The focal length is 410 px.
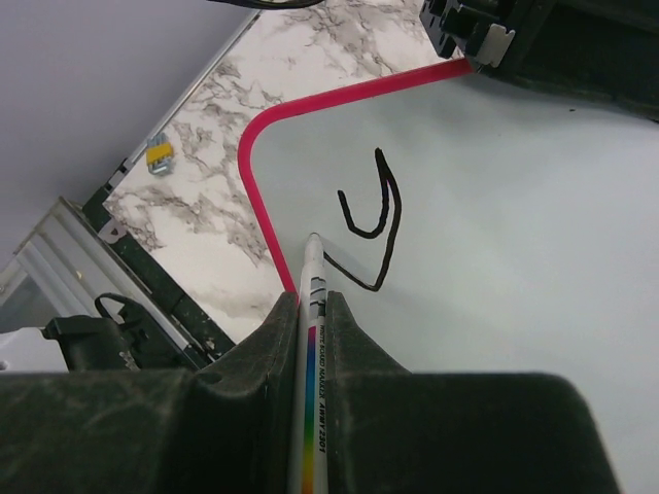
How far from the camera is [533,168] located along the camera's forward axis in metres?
0.158

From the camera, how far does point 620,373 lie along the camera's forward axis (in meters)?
0.204

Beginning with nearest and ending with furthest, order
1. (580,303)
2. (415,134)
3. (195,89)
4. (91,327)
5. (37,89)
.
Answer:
(415,134), (580,303), (91,327), (37,89), (195,89)

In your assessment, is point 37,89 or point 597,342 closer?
point 597,342

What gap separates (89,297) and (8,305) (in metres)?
0.120

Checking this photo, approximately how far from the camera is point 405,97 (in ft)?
0.493

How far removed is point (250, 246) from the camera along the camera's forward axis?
420 mm

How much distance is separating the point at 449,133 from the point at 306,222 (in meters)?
0.071

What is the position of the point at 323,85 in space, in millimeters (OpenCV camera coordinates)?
(-10, -183, 450)

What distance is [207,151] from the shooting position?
0.470m

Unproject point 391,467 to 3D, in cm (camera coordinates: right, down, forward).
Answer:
(0.5, 1.7, 3.2)

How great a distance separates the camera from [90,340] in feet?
0.950

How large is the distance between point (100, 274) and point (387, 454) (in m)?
0.519

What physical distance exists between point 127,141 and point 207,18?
190 millimetres

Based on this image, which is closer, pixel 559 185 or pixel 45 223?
pixel 559 185

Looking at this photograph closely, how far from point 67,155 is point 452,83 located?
0.501m

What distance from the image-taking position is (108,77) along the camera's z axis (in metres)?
0.466

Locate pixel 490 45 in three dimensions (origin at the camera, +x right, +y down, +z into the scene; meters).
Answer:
(0.040, -0.051, 0.101)

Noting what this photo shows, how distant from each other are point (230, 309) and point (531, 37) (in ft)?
1.177

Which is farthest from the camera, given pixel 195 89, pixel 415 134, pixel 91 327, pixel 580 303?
pixel 195 89

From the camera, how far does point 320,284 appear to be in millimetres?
146

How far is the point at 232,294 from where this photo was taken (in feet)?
1.351

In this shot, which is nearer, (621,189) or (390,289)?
(621,189)
